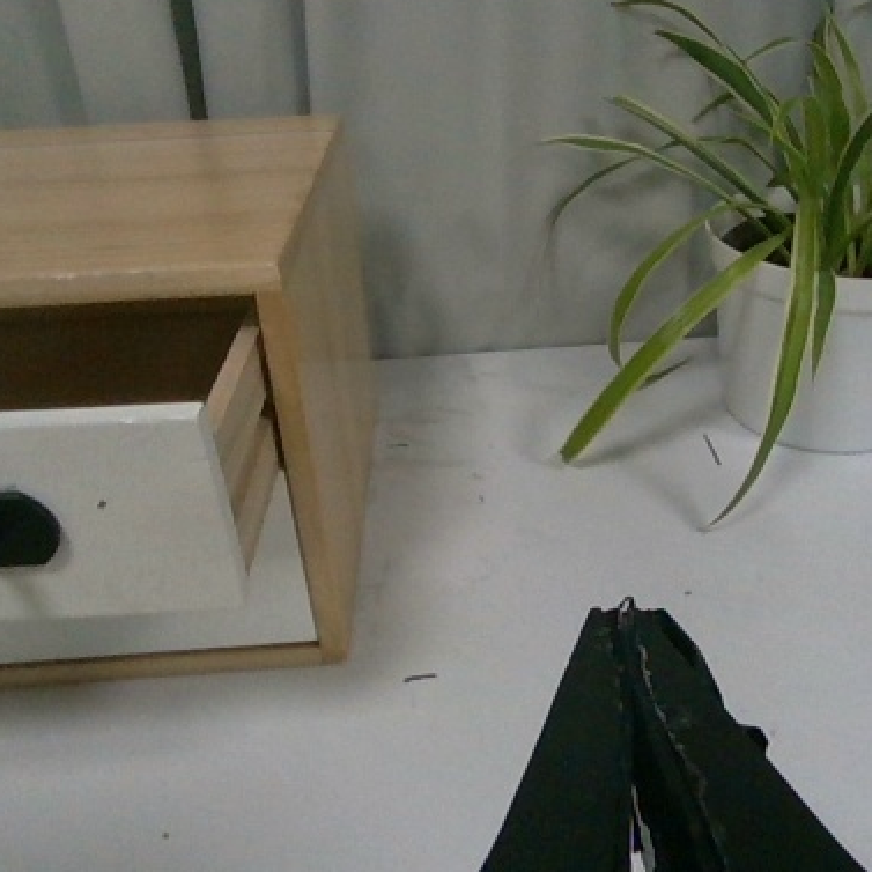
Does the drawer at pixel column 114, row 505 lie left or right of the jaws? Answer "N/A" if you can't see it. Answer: Left
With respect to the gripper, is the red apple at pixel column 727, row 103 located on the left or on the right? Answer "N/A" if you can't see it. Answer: N/A
